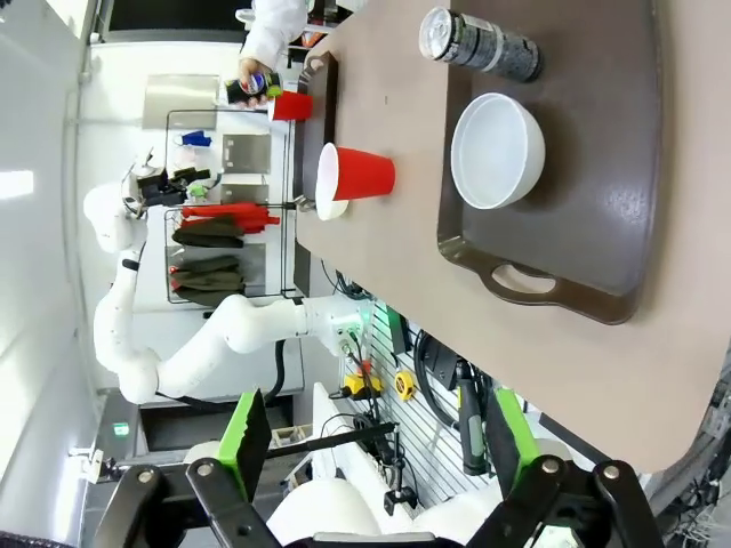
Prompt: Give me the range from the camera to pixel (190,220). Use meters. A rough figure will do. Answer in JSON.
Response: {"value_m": 3.73}

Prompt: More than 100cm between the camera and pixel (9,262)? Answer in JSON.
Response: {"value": true}

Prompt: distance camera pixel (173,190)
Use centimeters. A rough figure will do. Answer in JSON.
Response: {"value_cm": 88}

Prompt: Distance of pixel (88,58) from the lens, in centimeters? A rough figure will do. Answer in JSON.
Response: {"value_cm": 297}

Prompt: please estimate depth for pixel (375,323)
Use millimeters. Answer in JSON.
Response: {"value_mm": 1106}

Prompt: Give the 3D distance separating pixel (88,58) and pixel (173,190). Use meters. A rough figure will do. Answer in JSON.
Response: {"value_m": 3.66}

